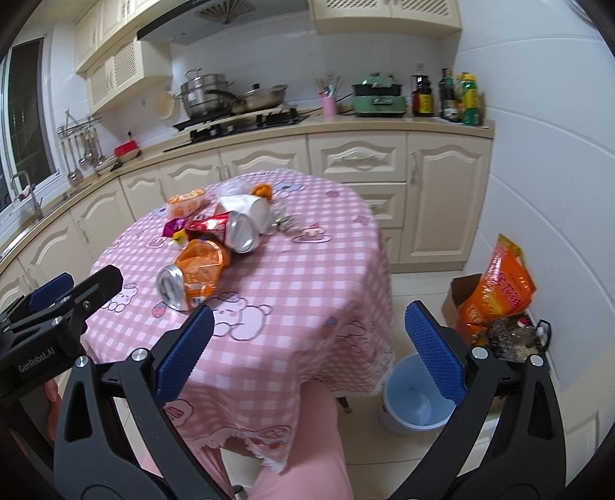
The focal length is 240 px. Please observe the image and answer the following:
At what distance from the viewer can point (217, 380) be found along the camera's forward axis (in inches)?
6.76

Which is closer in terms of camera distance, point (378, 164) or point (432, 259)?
point (378, 164)

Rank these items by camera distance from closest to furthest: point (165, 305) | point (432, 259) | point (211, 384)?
point (211, 384), point (165, 305), point (432, 259)

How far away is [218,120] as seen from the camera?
39.72 inches

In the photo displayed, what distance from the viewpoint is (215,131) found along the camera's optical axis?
3.376 ft

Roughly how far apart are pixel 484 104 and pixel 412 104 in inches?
15.15

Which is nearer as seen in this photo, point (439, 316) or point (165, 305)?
point (165, 305)

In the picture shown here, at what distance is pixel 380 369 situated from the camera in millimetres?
413

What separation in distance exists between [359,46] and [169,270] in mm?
1492

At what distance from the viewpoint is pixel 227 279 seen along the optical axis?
0.280 meters

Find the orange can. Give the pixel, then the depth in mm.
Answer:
(194, 275), 239 mm

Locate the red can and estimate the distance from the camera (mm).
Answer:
[227, 231], 261 mm

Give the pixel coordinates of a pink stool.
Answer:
(304,439)

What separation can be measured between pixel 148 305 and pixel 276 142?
829mm

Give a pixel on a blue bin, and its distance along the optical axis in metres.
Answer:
(417,398), 0.647 metres

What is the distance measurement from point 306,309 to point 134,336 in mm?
208

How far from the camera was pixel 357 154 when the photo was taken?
2.972 ft

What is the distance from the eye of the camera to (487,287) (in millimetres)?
716

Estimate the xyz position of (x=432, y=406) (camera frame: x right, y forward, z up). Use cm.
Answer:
(43.2, 58.7, -59.1)

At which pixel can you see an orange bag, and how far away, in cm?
(496, 285), 68.0 cm

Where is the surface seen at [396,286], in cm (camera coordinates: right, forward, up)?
(45.5, 116.1, -25.7)

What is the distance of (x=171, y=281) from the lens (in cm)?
22.8
